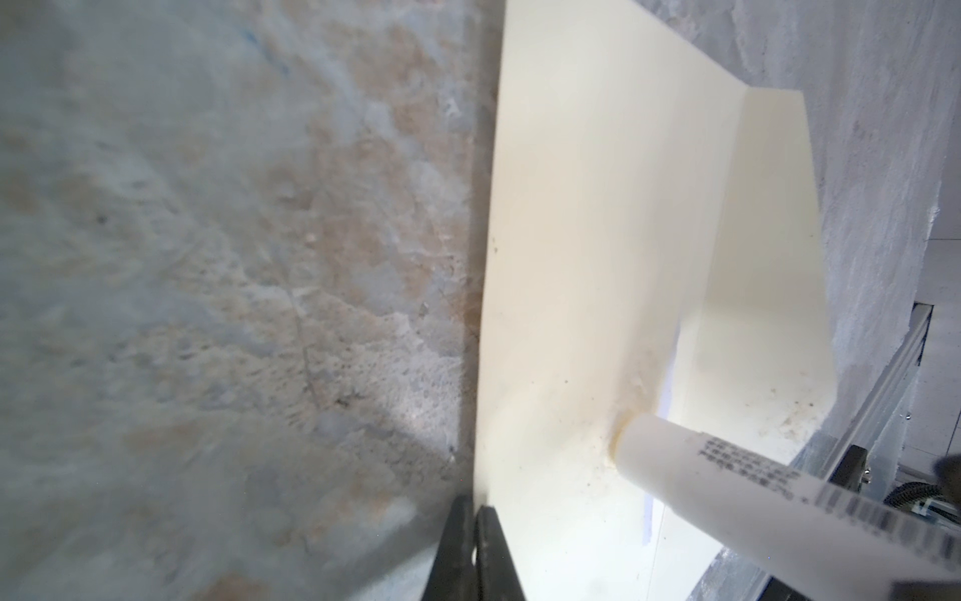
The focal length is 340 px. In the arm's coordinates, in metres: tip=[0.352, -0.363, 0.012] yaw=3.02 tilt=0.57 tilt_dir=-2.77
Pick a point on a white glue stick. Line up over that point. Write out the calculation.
White glue stick: pixel (839, 545)
Spot straight below the gripper: (460, 512)
Gap right in the picture ≈ 0.061 m
Gap up in the picture ≈ 0.010 m (as if seen from straight overhead; perspective puts the point's pixel below the landing spot)
Picture right, in the arm's axes = (cos(yaw), sin(yaw)) = (cos(3.02), sin(3.02)) = (-0.993, 0.121)
Picture up, in the arm's axes = (-sin(yaw), cos(yaw)) = (-0.121, -0.993)
Move = gap right · picture right + gap up · picture up = 0.061 · (-0.993, 0.121) + 0.010 · (-0.121, -0.993) = (-0.062, -0.003) m
Target = tip + move = (0.352, -0.363) + (-0.062, -0.003) = (0.290, -0.366) m
Distance to move = √((-0.062)² + (-0.003)²) = 0.062 m
Lined up to begin with (within 0.02 m)? 0.062 ≥ 0.02, so no
